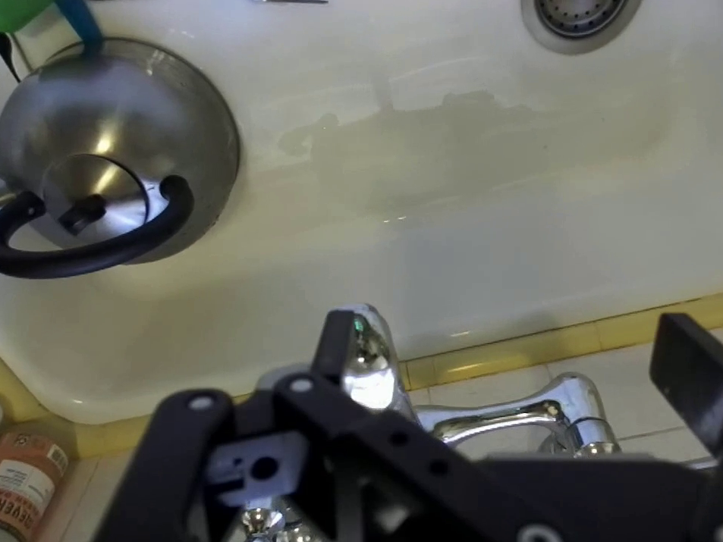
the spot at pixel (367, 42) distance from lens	51.1 cm.
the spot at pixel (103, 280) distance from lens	62.6 cm.
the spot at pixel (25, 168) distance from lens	44.9 cm.
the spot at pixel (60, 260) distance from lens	36.9 cm.
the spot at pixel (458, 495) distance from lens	7.6 cm.
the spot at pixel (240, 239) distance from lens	62.9 cm.
